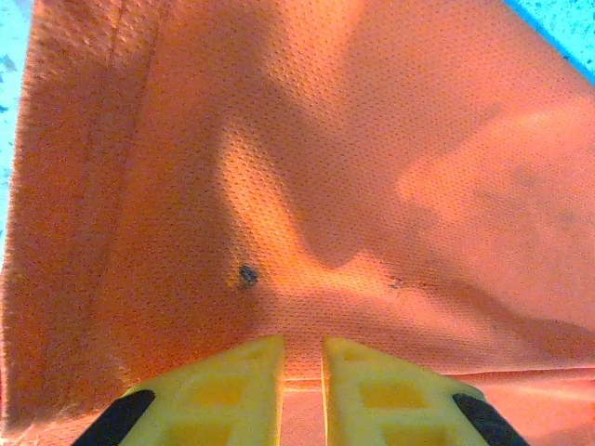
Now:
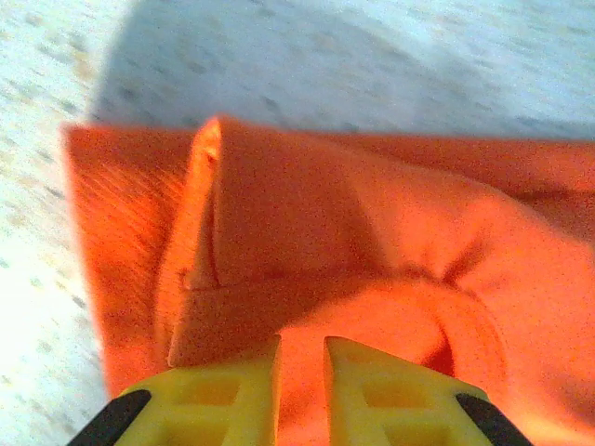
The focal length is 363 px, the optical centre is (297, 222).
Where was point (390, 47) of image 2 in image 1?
out of view
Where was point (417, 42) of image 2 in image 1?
out of view
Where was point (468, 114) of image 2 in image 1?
out of view
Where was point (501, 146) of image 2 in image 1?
out of view
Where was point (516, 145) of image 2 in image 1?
out of view
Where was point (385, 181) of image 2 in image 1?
out of view
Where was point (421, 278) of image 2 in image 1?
out of view
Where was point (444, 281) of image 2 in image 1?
out of view
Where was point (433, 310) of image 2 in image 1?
out of view
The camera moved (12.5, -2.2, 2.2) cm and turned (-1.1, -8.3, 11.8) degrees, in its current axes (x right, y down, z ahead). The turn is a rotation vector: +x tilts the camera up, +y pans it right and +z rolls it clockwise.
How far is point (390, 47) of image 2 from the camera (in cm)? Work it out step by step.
Same point in image 1: out of view, so can't triangulate
Depth by eye ≈ 10.6 cm
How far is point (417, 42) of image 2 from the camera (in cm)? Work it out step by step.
Same point in image 1: out of view, so can't triangulate
Depth by eye ≈ 10.9 cm
